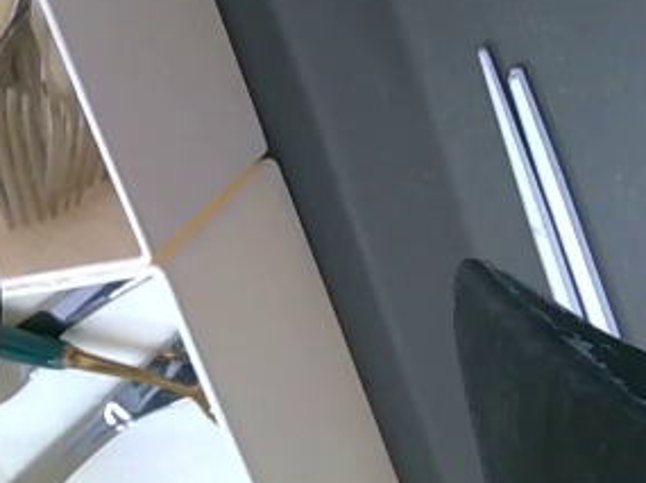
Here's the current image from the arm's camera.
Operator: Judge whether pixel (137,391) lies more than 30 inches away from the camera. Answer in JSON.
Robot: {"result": false}
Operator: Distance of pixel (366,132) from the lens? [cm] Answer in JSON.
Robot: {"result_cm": 25.0}
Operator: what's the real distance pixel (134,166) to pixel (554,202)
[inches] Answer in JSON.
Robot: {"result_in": 4.3}
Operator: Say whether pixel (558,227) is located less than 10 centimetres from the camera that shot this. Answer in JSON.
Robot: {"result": false}
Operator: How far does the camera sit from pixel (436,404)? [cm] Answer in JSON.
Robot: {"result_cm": 28.6}
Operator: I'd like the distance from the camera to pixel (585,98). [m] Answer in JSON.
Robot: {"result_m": 0.224}
